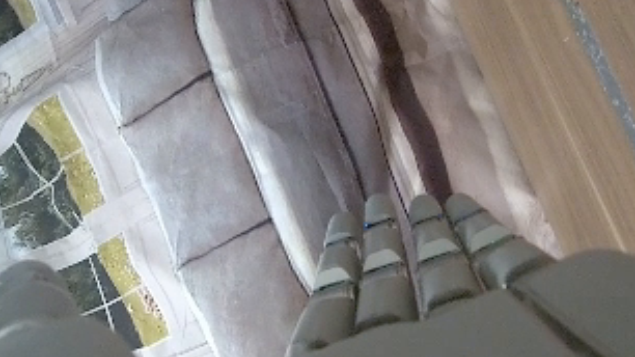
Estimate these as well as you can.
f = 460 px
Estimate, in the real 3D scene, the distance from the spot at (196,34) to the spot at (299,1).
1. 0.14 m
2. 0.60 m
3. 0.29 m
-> 1. 0.14 m
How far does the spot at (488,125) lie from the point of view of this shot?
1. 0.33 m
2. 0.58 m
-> 2. 0.58 m
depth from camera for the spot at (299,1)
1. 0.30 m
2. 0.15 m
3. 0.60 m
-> 3. 0.60 m
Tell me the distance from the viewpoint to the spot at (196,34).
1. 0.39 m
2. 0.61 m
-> 2. 0.61 m
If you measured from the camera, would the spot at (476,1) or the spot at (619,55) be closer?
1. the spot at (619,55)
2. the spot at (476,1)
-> 1. the spot at (619,55)
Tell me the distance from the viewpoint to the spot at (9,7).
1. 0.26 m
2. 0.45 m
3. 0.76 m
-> 3. 0.76 m
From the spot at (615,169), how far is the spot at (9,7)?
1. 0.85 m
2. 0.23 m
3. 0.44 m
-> 1. 0.85 m
